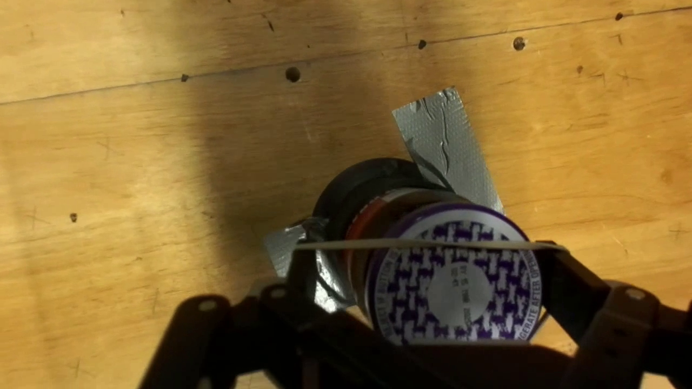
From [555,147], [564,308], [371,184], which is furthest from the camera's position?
[555,147]

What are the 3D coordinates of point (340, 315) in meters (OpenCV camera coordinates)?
(-0.002, 0.029, 0.097)

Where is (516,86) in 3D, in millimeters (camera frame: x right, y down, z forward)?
(120, -79, 283)

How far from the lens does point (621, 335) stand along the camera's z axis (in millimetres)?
89

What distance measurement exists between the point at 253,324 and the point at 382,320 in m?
0.05

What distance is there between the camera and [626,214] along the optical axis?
0.30m

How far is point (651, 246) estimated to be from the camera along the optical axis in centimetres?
30.5

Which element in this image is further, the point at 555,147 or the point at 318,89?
the point at 555,147

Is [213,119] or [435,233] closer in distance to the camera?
[435,233]

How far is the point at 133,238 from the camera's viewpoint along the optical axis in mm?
261

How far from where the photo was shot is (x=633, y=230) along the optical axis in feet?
0.99

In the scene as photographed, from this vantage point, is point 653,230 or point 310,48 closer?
point 310,48

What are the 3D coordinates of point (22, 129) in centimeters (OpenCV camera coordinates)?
(-20.4, -4.2, 24.9)

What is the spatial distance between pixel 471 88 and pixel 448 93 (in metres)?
0.02

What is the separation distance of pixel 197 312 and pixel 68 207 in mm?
208

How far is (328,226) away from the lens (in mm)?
262

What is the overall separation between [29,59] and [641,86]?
41.7 cm

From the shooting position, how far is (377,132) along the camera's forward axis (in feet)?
0.90

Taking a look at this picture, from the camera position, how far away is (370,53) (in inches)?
10.61

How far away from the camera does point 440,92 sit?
0.28 metres

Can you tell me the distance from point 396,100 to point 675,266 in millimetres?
254

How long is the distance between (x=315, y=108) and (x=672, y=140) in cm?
26.9

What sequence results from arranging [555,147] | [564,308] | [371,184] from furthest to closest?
[555,147]
[371,184]
[564,308]
